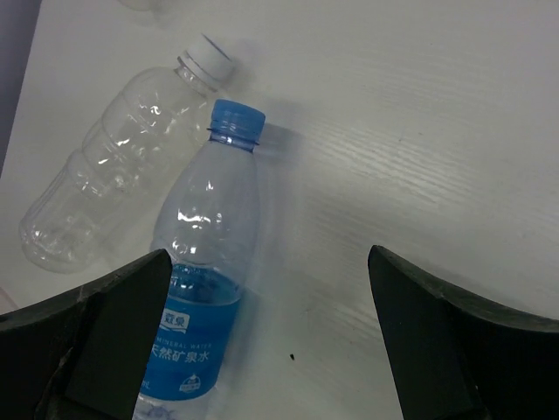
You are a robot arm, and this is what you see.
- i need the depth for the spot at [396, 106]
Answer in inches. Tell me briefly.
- Approximately 7.8 inches.
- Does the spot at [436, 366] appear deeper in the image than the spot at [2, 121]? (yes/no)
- No.
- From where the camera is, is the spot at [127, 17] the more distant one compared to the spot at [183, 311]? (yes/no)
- Yes.
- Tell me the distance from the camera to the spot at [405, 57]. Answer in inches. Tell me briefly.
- The depth is 7.8 inches.
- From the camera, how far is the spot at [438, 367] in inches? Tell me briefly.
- It's 3.3 inches away.
